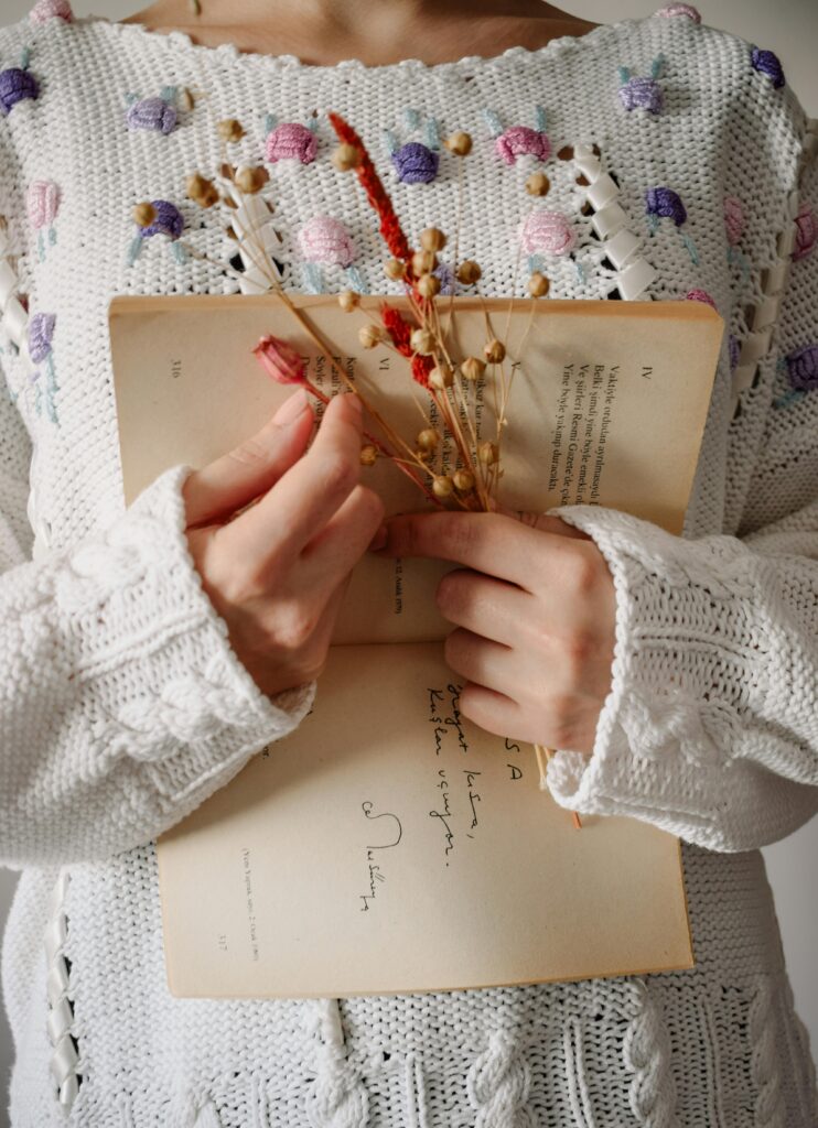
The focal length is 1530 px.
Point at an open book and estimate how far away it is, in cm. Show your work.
Position in the image: (387, 723)
Endpoints: (393, 988), (454, 300)
Apparent size = sqrt((454 - 393)^2 + (988 - 300)^2) = 691 px
Real size ≈ 23.5 cm
Distance = focal length * real size / apparent size = 1530 * 23.5 / 691 = 52.0 cm
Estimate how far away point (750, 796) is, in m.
0.539
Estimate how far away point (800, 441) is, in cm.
60.2
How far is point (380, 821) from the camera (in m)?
0.522
